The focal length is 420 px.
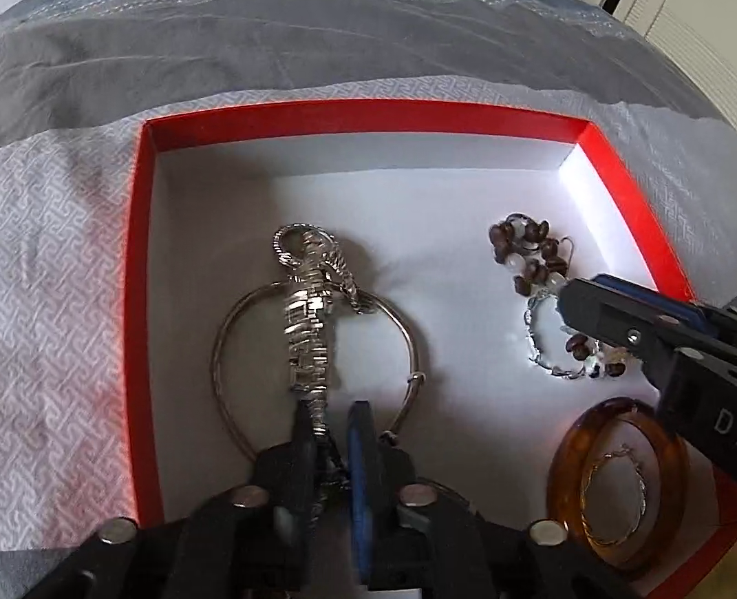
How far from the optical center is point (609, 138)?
0.816 ft

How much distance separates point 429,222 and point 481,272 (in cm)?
2.9

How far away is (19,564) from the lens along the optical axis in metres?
0.08

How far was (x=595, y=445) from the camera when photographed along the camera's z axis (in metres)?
0.14

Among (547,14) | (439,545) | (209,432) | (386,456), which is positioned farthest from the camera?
(547,14)

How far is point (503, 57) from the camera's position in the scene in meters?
0.27

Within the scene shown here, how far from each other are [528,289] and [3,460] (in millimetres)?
205

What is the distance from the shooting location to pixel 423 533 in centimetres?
7.2

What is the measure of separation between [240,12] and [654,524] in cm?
37.9

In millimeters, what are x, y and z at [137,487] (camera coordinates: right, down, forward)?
(-52, 43, 80)

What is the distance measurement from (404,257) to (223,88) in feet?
0.43

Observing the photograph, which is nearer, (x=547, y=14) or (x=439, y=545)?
(x=439, y=545)

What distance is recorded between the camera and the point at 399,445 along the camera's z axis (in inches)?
5.15

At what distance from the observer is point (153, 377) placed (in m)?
0.10

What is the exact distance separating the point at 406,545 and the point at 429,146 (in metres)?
0.15

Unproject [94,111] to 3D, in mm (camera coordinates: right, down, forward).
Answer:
(-136, -96, 166)

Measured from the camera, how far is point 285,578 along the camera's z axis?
64 mm

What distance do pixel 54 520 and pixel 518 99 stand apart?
307mm

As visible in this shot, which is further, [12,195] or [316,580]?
[12,195]

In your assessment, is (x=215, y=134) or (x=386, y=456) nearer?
(x=386, y=456)

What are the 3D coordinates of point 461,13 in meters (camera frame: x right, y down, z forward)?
(0.086, -0.246, 0.302)

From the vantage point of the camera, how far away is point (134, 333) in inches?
3.88

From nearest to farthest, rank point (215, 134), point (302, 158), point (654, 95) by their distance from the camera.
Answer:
point (215, 134) < point (302, 158) < point (654, 95)
